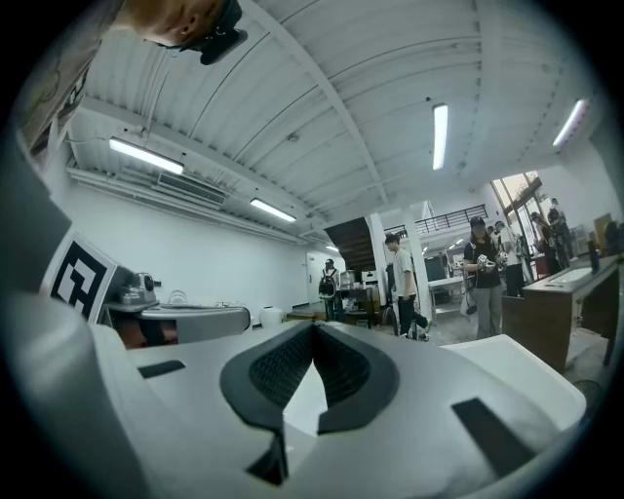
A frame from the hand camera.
Length of the straight line joining the point at (440, 299) and the point at (445, 308)?
A. 1.39 m
B. 0.44 m
C. 0.78 m
-> B.
I want to know how far the point at (302, 250) is from the camera.
A. 2.51 m
B. 1.16 m
C. 11.71 m
D. 5.42 m
-> D.
Is it the point at (340, 235) or the point at (193, 238) that's farther from the camera?
A. the point at (340, 235)
B. the point at (193, 238)
-> A.
Which of the two, the point at (253, 133) or the point at (445, 308), is further from the camera?
A. the point at (253, 133)
B. the point at (445, 308)
-> B.
So how far away from us is the point at (324, 114) in this picture?
A. 1.37 m
B. 0.33 m
C. 0.16 m
D. 0.67 m
-> A.
Depth to the point at (440, 299), please.
A. 0.52 m
B. 1.13 m
C. 2.46 m
-> C.
